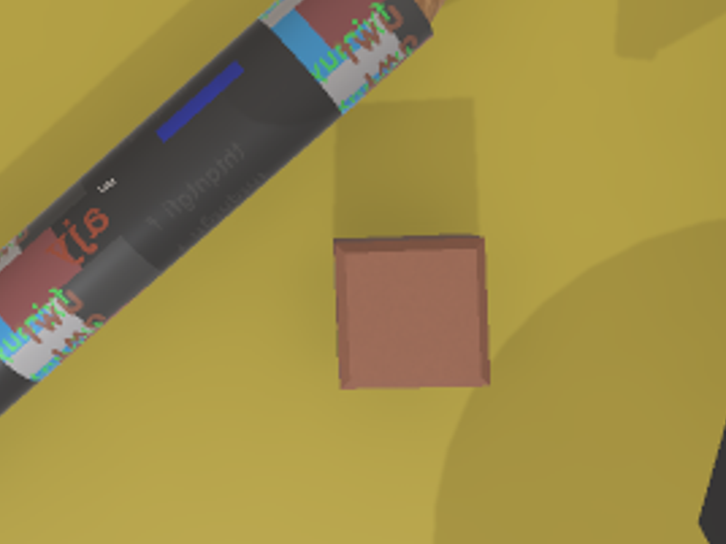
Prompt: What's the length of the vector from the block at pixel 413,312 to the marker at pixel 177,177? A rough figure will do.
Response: 4 cm

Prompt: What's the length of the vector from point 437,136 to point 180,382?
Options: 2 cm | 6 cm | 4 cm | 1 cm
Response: 6 cm

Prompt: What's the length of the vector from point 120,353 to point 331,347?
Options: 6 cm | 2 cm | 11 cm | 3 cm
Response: 3 cm

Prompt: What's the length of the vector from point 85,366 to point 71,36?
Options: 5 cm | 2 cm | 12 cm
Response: 5 cm

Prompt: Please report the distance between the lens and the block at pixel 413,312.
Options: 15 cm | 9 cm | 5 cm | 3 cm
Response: 15 cm

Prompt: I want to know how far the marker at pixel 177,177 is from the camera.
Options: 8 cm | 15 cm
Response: 15 cm

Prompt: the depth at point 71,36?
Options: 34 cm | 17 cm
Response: 17 cm

